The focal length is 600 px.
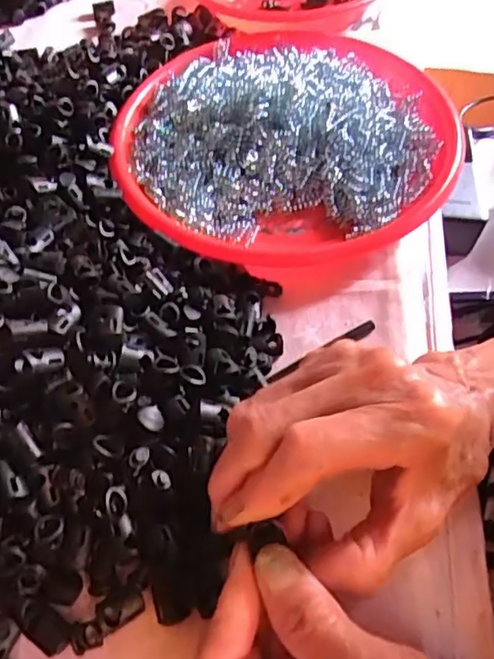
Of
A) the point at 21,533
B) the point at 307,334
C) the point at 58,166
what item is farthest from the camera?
the point at 58,166

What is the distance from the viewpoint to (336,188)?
1.266 ft

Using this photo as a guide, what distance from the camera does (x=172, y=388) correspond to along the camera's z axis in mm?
287

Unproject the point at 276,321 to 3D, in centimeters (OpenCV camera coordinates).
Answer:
(1.7, -0.5, 34.2)

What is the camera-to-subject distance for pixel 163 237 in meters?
0.35

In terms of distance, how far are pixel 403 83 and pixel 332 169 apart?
0.10m

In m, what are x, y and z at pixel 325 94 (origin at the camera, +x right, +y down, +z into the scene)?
(0.054, -0.159, 0.402)

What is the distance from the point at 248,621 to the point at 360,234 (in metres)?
0.23

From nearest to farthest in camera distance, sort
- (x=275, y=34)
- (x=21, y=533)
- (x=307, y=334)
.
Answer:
1. (x=21, y=533)
2. (x=307, y=334)
3. (x=275, y=34)

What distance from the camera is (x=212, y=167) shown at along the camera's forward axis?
15.20 inches

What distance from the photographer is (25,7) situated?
53.3 cm

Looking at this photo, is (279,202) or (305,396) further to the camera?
(279,202)

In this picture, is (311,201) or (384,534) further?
(311,201)

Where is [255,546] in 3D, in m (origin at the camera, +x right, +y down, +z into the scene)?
(0.003, 0.078, 0.219)

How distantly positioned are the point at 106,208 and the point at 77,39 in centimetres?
23.2

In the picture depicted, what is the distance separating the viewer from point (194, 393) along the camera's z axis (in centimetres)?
28.9

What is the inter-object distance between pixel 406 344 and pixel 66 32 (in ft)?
1.35

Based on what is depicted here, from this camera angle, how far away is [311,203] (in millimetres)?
387

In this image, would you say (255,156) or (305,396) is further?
(255,156)

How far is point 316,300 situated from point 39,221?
16.6cm

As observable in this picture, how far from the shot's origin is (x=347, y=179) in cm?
38.5

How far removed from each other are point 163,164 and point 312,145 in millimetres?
98

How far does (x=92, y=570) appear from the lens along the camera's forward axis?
267 millimetres
